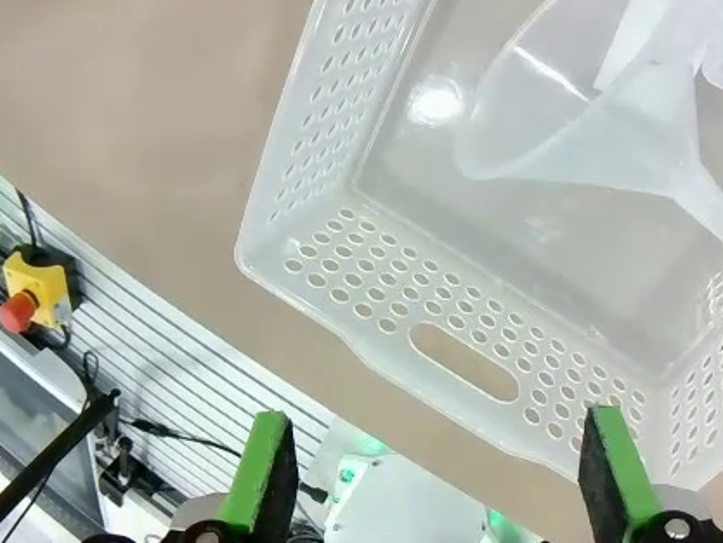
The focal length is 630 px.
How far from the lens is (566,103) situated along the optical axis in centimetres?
24.8

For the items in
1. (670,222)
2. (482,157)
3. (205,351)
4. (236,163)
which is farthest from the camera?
(205,351)

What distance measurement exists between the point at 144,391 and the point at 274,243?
575mm

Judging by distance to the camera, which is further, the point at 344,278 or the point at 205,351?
the point at 205,351

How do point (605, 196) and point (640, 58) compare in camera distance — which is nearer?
point (640, 58)

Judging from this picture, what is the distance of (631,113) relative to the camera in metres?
0.237

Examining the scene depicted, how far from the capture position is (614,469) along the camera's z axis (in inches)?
4.33

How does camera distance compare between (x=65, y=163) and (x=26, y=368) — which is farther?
(x=26, y=368)

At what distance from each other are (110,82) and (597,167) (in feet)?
0.933

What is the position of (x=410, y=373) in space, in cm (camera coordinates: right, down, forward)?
(1.9, 4.1, 25.2)

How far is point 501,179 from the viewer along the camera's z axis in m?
0.278

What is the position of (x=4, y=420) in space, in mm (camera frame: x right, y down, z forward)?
(-620, 252, 945)

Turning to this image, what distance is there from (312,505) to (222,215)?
387 mm

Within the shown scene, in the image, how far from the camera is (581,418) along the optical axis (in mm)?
261

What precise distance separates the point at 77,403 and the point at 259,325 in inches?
19.86

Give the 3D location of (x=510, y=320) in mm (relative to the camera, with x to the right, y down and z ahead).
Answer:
(70, 23, 291)

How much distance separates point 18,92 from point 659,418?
46.1 cm

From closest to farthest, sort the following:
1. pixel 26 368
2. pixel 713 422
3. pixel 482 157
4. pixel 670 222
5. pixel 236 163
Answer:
pixel 713 422
pixel 670 222
pixel 482 157
pixel 236 163
pixel 26 368

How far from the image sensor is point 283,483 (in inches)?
4.94

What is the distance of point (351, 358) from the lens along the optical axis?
14.68 inches

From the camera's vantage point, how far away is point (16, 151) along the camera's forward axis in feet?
1.416

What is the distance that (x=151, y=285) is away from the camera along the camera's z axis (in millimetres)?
425

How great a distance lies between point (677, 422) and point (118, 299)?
0.617 metres
